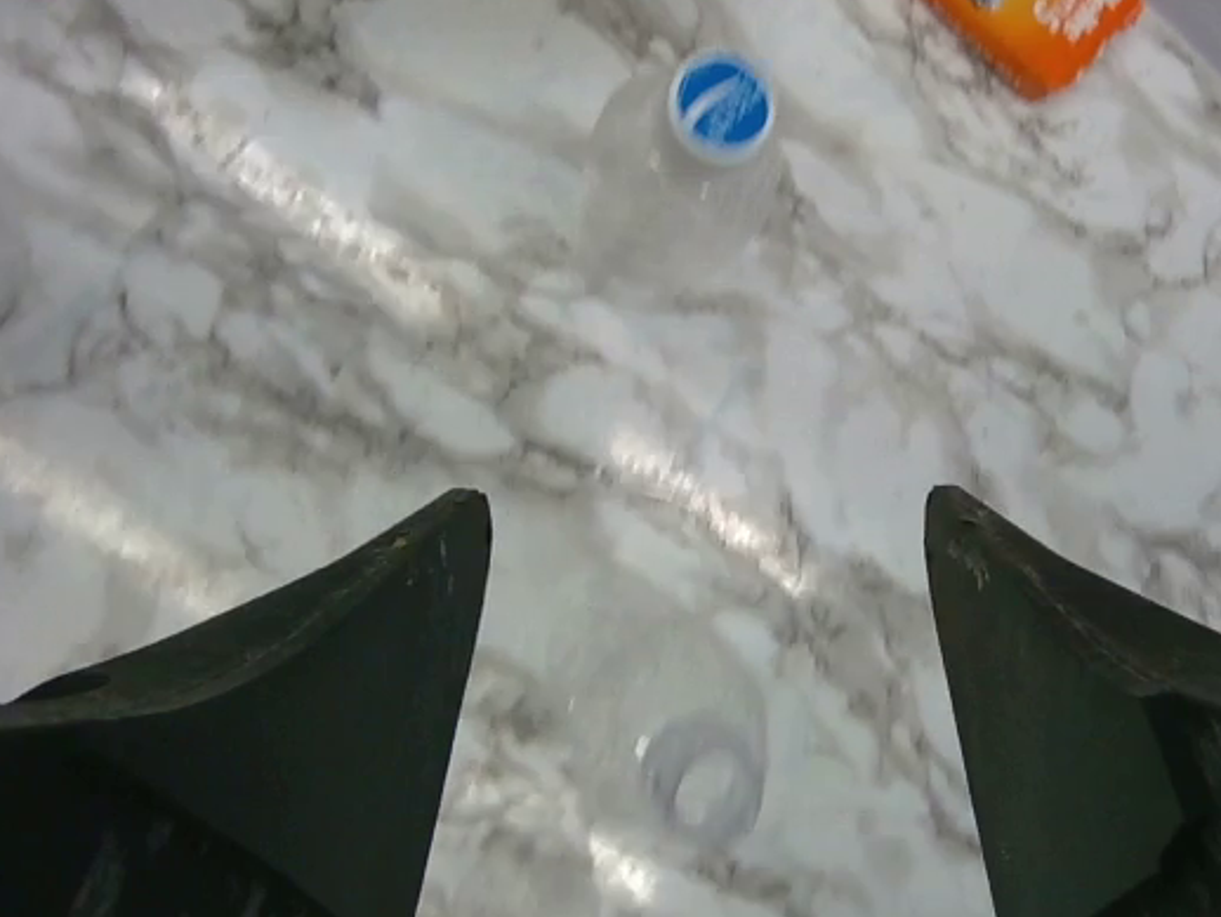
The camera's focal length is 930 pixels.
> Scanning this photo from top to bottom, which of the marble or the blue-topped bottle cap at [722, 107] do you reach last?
the marble
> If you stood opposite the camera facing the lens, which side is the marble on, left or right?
right
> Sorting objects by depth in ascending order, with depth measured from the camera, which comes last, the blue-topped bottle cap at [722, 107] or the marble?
the marble
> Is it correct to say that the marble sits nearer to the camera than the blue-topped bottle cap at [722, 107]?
no
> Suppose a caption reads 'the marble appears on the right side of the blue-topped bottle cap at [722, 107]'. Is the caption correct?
no
